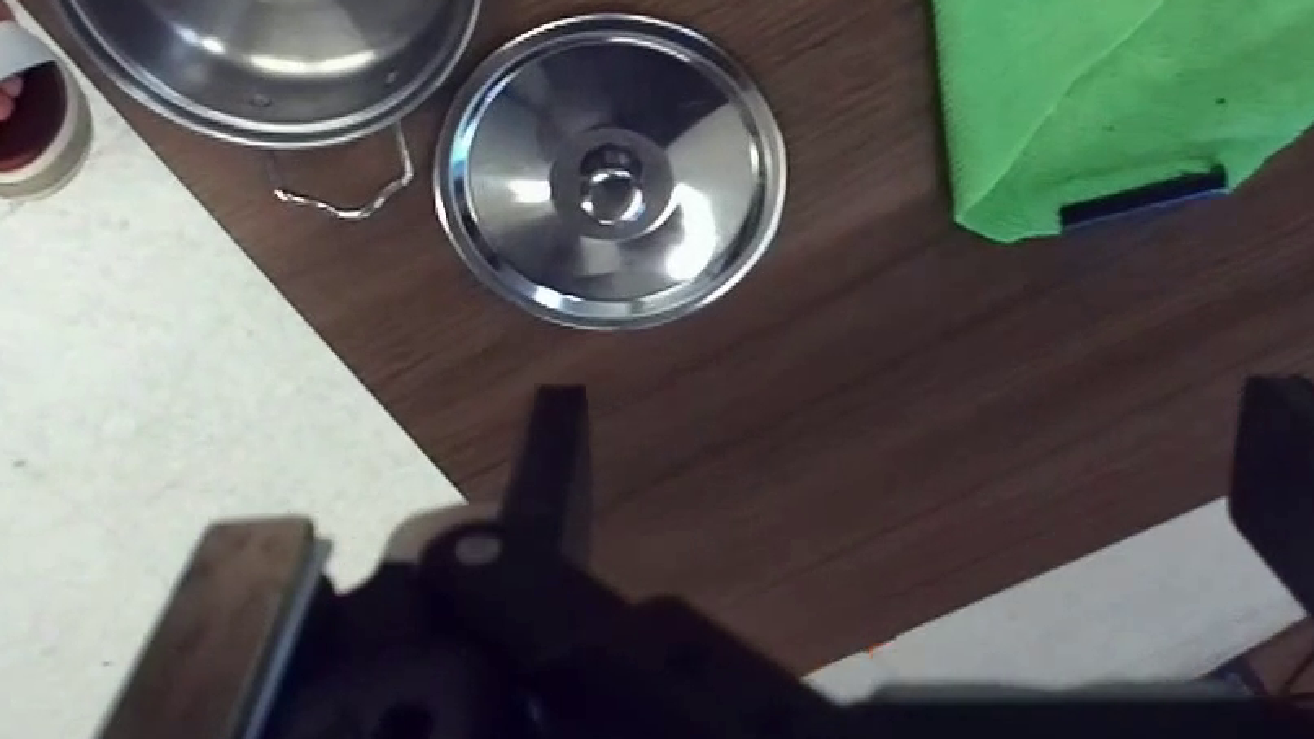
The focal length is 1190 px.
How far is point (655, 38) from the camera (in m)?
0.31
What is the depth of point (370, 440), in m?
1.23
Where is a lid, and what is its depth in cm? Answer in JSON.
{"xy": [611, 174], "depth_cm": 32.4}
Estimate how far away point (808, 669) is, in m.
0.44
